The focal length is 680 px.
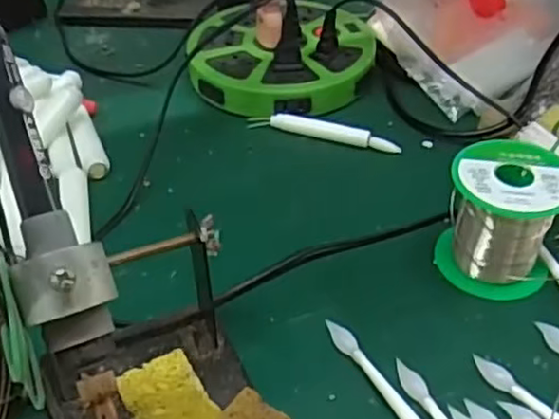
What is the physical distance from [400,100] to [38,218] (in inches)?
15.37

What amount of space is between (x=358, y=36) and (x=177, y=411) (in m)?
0.370

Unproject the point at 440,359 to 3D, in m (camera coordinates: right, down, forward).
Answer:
(0.088, 0.082, 0.373)

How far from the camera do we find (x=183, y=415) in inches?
13.10

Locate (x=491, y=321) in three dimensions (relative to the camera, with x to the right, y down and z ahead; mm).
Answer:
(123, 66, 399)

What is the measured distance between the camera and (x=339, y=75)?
0.542 metres

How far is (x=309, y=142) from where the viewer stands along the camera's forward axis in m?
0.524

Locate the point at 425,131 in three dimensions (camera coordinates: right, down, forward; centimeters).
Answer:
(11.3, -6.1, 53.4)

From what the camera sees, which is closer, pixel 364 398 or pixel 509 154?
pixel 364 398

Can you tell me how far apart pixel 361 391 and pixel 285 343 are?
51mm

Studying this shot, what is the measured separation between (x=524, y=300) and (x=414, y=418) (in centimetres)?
11.3

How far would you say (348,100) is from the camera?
1.810ft

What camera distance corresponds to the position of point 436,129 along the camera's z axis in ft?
1.762

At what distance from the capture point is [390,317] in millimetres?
396

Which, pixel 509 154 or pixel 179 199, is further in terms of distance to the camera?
pixel 179 199

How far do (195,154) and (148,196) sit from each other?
0.192ft

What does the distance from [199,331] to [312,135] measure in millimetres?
206

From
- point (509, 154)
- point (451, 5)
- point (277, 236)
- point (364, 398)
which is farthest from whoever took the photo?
point (451, 5)

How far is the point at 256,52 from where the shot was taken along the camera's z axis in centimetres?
56.3

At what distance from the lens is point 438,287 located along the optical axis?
1.368ft

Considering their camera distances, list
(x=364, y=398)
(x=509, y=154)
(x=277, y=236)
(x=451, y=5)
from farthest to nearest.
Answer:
1. (x=451, y=5)
2. (x=277, y=236)
3. (x=509, y=154)
4. (x=364, y=398)

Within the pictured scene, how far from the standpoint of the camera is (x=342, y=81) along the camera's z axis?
0.543 meters
